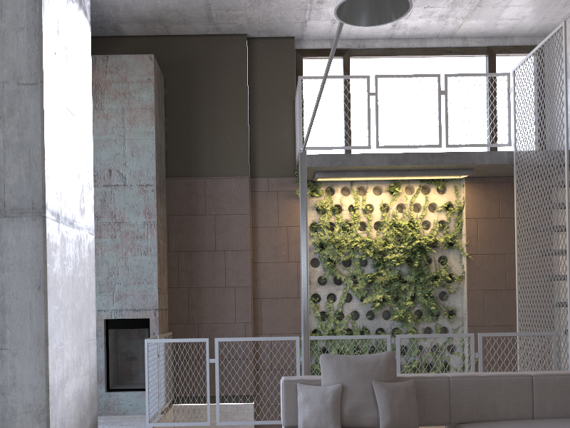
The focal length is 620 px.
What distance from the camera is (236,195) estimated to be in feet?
28.8

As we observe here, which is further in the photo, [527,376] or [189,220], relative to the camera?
[189,220]

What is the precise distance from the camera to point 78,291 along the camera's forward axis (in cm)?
197

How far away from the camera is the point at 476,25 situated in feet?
29.9

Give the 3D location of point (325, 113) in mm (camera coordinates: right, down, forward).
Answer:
(582, -1419, 9280)

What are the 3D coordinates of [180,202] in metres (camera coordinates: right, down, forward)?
(-1.45, -0.15, 8.73)

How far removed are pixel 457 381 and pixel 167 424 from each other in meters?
3.30

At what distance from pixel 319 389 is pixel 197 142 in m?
5.25

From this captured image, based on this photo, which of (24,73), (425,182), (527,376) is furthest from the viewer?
(425,182)

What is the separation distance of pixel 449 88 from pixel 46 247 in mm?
8477

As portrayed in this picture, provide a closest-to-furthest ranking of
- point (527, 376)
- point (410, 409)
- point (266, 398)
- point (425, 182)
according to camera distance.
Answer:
point (410, 409)
point (527, 376)
point (266, 398)
point (425, 182)

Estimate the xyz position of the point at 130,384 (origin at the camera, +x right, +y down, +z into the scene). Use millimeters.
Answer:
(-1972, 2157, 7715)

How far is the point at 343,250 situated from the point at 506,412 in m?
4.60

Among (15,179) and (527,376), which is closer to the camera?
(15,179)

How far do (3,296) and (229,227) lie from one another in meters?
7.04

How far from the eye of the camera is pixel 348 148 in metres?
8.16

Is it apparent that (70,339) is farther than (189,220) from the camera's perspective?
No

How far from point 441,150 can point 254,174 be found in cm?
272

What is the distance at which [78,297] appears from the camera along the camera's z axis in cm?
196

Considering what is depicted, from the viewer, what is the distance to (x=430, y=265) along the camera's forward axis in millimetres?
8990

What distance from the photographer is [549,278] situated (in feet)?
23.2

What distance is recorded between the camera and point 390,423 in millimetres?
4166

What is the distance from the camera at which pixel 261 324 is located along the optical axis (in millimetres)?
8645
